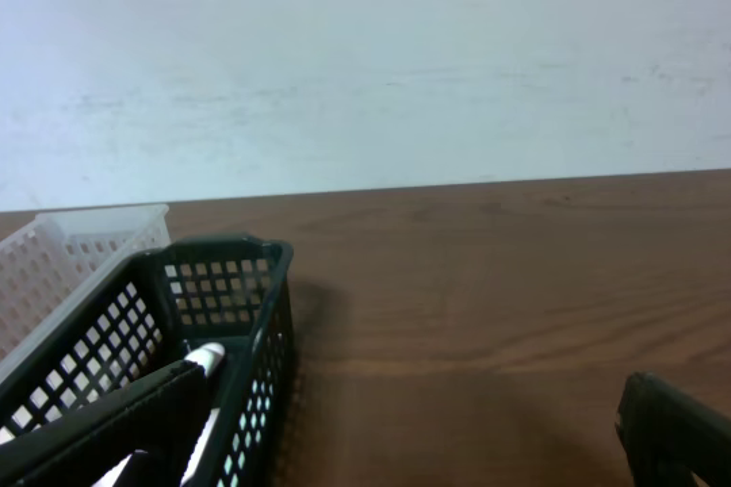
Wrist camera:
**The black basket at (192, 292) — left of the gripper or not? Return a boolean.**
true

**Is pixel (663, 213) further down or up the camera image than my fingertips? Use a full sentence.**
Pixel (663, 213) is further up in the camera image.

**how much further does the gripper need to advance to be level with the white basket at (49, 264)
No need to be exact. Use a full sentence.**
Measured along the approach axis, the fingertips are short of the white basket at (49, 264) by 27cm.

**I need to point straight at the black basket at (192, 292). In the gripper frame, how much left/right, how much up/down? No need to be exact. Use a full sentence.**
Aligning the claw with the black basket at (192, 292) in gripper coordinates takes 17cm to the left and 11cm down.

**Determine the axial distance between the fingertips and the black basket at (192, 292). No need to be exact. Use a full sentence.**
The fingertips would draw level with the black basket at (192, 292) after a forward move of 22cm.

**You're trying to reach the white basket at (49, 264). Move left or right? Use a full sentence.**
For alignment with the white basket at (49, 264), the direction of travel is left.

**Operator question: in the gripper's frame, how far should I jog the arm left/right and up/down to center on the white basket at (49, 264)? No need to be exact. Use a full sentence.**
To line the gripper up with the white basket at (49, 264) in its own frame, it should move 32cm to the left and 11cm down.

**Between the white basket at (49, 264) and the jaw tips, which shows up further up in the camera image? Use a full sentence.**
In the camera image, the white basket at (49, 264) appears further up.

